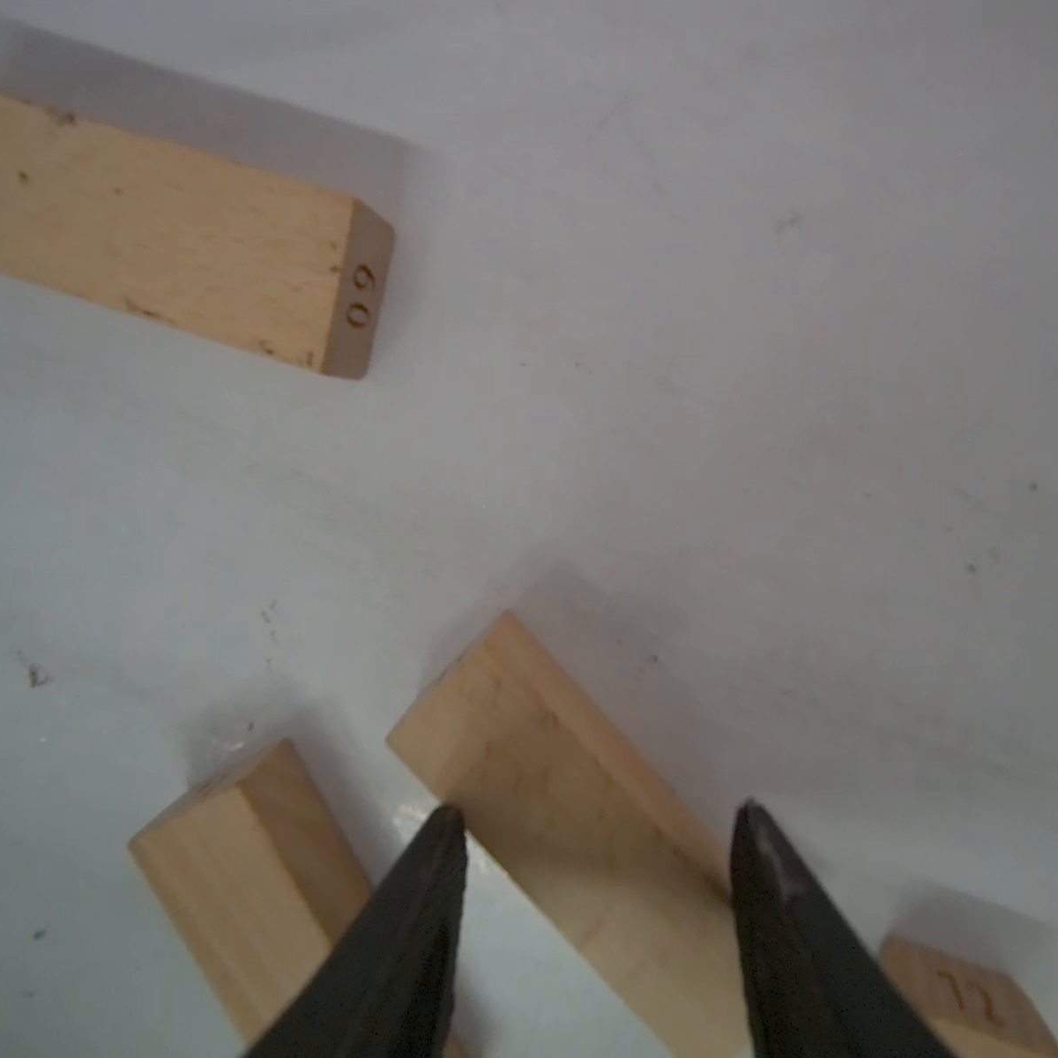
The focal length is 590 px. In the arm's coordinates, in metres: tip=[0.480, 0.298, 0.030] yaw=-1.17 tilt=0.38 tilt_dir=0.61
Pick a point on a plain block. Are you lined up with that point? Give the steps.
Plain block: at (565, 771)
Going straight down, the gripper lands at: (589, 834)
Offset right in the picture: about -0.003 m
Offset up in the picture: about 0.010 m
Picture right, in the arm's axes = (cos(yaw), sin(yaw)) = (cos(-1.17), sin(-1.17)) = (0.390, -0.921)
Picture up, in the arm's axes = (-sin(yaw), cos(yaw)) = (0.921, 0.390)
Move = offset right * picture right + offset up * picture up = -0.003 * (0.390, -0.921) + 0.010 * (0.921, 0.390) = (0.008, 0.007) m
Target = tip + move = (0.480, 0.298) + (0.008, 0.007) = (0.488, 0.305) m
Distance to move = sqrt(0.008^2 + 0.007^2) = 0.011 m
Lined up (within 0.02 m)? 0.011 < 0.02, so yes
